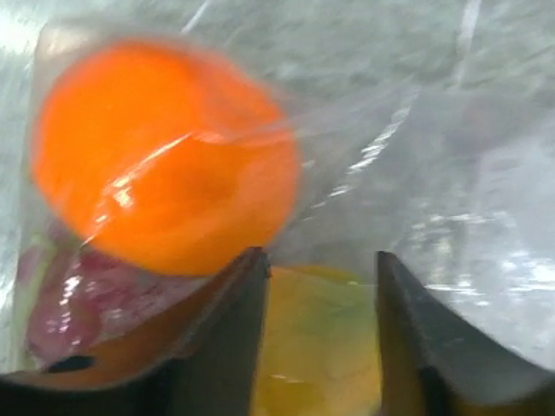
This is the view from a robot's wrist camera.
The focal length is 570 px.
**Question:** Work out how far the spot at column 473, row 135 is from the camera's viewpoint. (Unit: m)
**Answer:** 0.272

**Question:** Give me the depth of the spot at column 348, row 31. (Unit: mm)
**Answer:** 247

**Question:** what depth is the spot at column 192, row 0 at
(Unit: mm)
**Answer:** 228

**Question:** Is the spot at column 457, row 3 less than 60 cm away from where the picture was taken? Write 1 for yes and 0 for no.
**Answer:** 1

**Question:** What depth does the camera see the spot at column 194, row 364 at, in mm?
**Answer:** 84

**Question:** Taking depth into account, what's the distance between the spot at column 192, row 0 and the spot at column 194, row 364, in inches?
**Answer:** 7.0

